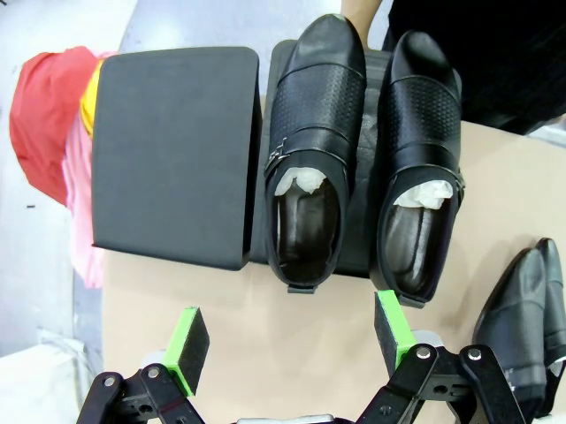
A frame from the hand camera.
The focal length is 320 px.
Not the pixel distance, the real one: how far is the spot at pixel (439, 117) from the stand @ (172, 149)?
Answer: 28.3 centimeters
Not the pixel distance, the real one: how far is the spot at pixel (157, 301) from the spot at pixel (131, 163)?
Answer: 20.4 centimeters
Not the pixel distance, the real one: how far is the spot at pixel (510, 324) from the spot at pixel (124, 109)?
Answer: 52.4 centimeters
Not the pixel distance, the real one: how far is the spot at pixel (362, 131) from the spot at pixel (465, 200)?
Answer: 20.3 centimeters
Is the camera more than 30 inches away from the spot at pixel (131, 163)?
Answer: No
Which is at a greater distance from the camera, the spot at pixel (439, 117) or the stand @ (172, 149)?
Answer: The stand @ (172, 149)
